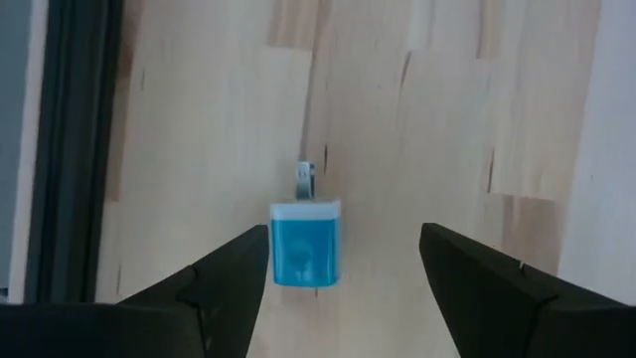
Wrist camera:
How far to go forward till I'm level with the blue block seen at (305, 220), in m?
Estimated 0.016 m.
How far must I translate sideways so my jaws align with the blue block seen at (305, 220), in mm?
Around 16 mm left.
